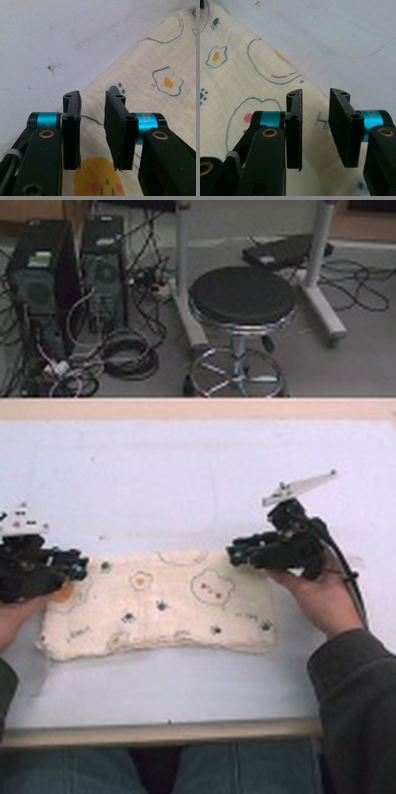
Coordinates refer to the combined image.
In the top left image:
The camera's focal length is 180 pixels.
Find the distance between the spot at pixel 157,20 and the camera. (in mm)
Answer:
The spot at pixel 157,20 sits about 239 millimetres away.
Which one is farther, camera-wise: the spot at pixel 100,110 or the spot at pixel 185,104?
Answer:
My answer is the spot at pixel 185,104.
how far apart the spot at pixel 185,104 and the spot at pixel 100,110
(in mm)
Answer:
I get 82 millimetres.
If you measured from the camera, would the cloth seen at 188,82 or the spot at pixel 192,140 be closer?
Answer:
That's the spot at pixel 192,140.
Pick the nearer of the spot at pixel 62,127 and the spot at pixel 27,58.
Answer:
the spot at pixel 62,127
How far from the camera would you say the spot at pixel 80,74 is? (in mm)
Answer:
It's 159 millimetres away.
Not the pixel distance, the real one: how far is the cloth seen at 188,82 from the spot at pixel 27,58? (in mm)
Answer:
About 154 millimetres, straight-line.
